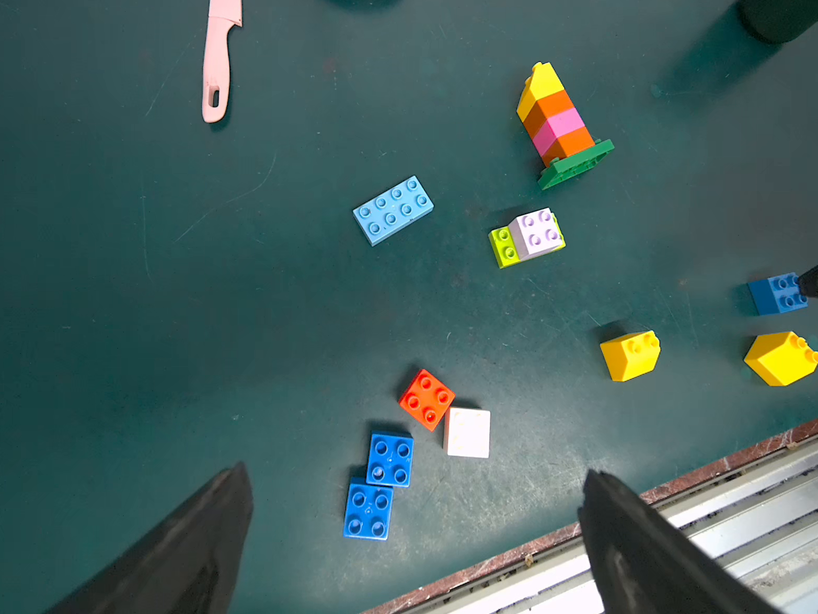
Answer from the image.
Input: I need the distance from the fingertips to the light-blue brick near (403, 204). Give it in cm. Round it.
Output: Around 24 centimetres to the light-blue brick near (403, 204).
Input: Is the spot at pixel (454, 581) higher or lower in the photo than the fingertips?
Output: The spot at pixel (454, 581) is lower in the photo.
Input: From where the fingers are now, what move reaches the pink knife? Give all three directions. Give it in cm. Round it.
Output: Head 18 centimetres left, 11 centimetres up and 30 centimetres forward.
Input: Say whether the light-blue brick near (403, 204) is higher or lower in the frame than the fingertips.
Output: In the frame, the light-blue brick near (403, 204) appears higher than the fingertips.
